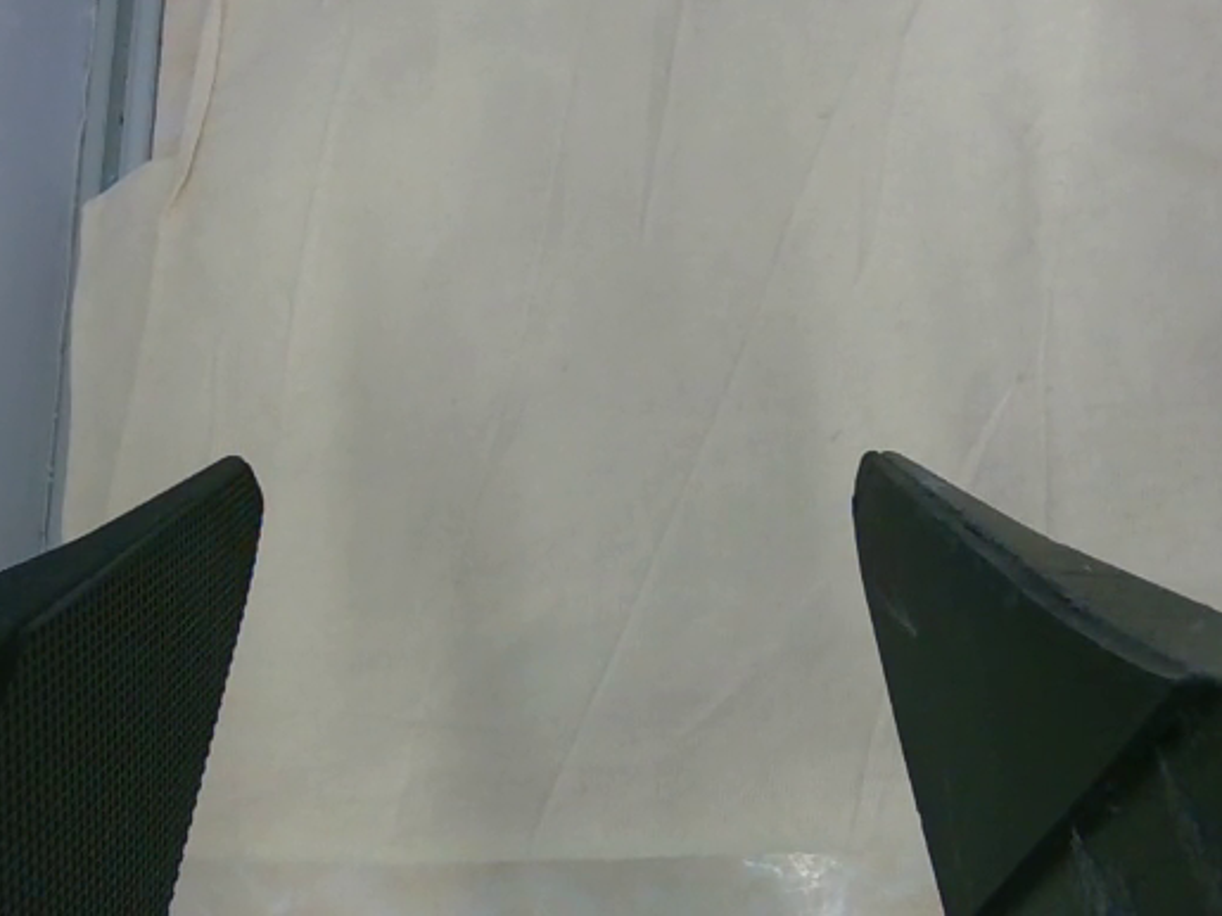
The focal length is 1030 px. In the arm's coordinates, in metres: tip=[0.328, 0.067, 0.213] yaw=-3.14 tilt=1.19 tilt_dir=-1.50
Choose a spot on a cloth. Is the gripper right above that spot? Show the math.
Cloth: pixel (1016, 179)
Where the gripper would land: (649, 589)
Gap right in the picture ~ 0.128 m
Gap up in the picture ~ 0.134 m
Picture right, in the arm's axes = (cos(yaw), sin(yaw)) = (cos(-3.14), sin(-3.14)) = (-1.000, -0.002)
Picture up, in the arm's axes = (-sin(yaw), cos(yaw)) = (0.002, -1.000)
Move = gap right * picture right + gap up * picture up = 0.128 * (-1.000, -0.002) + 0.134 * (0.002, -1.000) = (-0.128, -0.134) m
Goal = tip + move = (0.328, 0.067) + (-0.128, -0.134) = (0.200, -0.067) m
Length of the move = sqrt((-0.128)**2 + (-0.134)**2) = 0.185 m
Lined up (within 0.02 m)? 0.185 >= 0.02, so no
